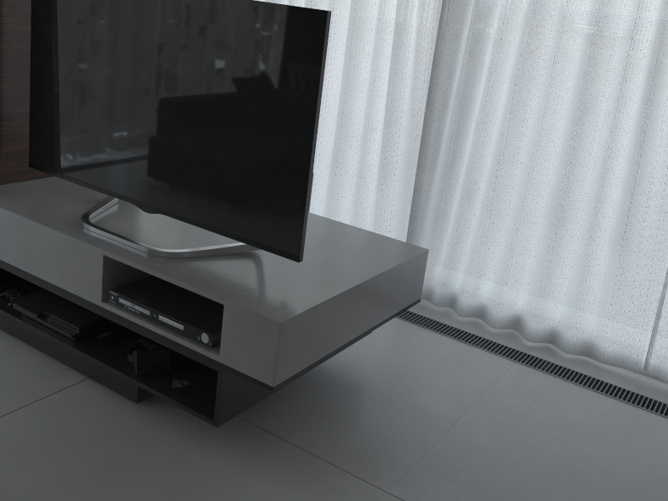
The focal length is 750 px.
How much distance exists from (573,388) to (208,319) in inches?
58.8

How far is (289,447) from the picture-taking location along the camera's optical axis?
7.59 feet

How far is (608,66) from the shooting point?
2831mm

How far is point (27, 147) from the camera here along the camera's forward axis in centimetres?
281

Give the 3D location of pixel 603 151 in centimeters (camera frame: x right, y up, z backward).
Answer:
(105, 39, -288)

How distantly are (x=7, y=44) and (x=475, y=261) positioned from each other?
6.73 feet

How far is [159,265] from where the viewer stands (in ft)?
7.26

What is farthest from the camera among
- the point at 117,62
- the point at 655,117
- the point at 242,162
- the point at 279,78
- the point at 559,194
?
the point at 559,194

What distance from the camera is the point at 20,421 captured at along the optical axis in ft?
7.46

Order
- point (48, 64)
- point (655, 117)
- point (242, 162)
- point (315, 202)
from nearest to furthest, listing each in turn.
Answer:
point (242, 162) → point (48, 64) → point (655, 117) → point (315, 202)

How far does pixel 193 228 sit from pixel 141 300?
39 centimetres

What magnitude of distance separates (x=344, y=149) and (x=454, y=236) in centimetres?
69

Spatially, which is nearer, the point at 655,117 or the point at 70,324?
the point at 70,324

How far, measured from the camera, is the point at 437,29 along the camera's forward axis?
3.14 m

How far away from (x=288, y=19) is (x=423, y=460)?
137 cm

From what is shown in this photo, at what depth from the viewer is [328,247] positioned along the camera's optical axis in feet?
8.36

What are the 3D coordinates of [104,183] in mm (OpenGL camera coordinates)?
(-779, 227, -2521)

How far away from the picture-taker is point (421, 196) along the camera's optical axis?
3.38 meters

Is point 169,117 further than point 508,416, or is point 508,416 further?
point 508,416

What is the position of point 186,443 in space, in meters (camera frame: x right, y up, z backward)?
(-0.44, -0.57, -2.27)

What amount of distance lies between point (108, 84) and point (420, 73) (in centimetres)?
143

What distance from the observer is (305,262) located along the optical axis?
238cm

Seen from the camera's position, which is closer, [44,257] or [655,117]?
[44,257]
